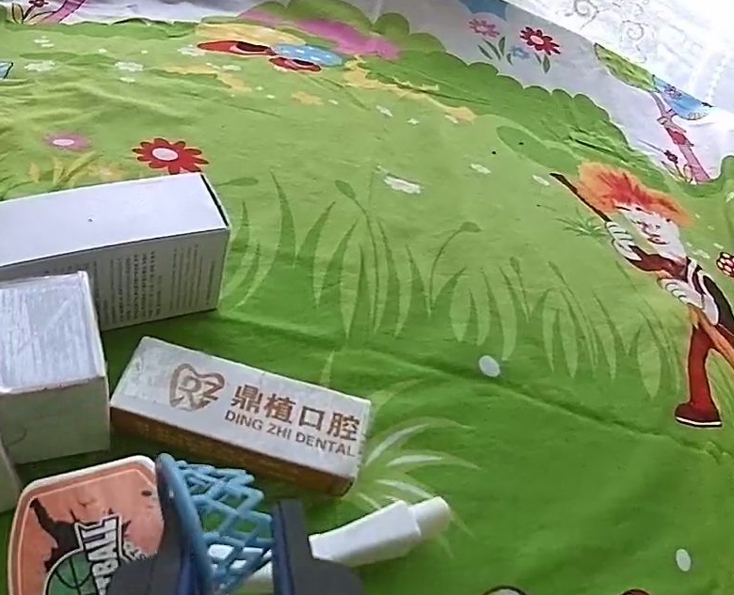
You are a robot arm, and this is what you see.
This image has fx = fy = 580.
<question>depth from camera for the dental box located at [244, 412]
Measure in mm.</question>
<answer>172 mm.</answer>
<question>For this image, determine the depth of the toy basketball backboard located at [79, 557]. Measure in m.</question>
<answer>0.107 m.</answer>
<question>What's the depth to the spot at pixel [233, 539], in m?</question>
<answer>0.101 m.</answer>
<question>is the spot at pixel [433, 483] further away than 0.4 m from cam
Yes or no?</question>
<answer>No.</answer>
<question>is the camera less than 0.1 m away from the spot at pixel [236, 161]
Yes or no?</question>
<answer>No.</answer>
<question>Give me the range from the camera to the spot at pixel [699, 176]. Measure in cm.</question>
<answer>48.7 cm.</answer>
